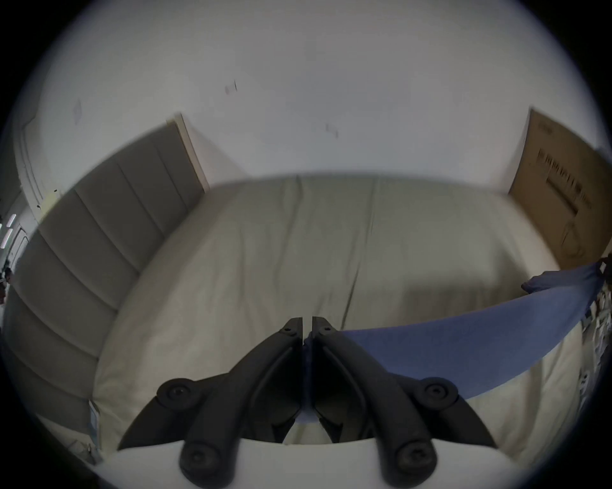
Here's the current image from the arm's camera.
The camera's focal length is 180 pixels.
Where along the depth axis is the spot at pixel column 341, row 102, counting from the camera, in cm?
46.0 cm, roughly.
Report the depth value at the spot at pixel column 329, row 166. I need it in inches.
25.3 in or so.
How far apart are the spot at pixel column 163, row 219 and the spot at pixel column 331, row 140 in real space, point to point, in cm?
Approximately 65.9 cm.
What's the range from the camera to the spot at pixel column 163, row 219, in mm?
Maybe 513 mm.
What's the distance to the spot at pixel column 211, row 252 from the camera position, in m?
It's roughly 0.389 m from the lens.
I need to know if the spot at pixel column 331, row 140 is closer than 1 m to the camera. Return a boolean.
true
